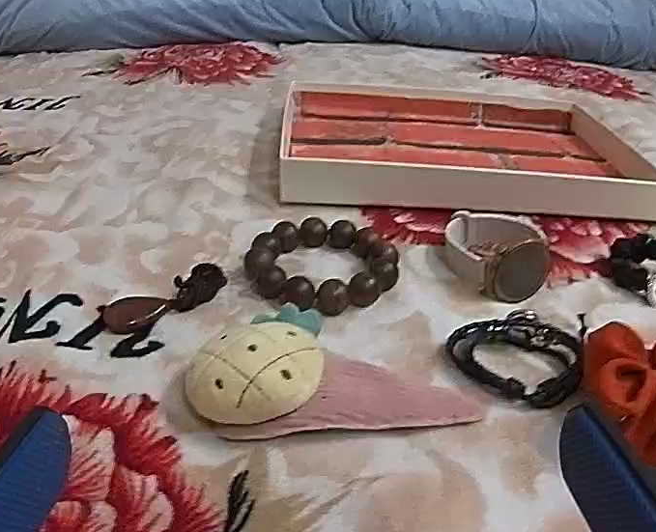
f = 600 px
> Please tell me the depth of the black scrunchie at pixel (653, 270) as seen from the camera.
37 cm.
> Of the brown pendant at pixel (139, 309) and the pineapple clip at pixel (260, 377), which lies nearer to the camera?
The pineapple clip.
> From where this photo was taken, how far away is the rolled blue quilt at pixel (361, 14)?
96 cm.
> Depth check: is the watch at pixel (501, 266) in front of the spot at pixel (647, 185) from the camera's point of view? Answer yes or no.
Yes.
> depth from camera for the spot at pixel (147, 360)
29 cm.
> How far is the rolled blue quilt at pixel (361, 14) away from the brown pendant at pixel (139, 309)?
80 cm.
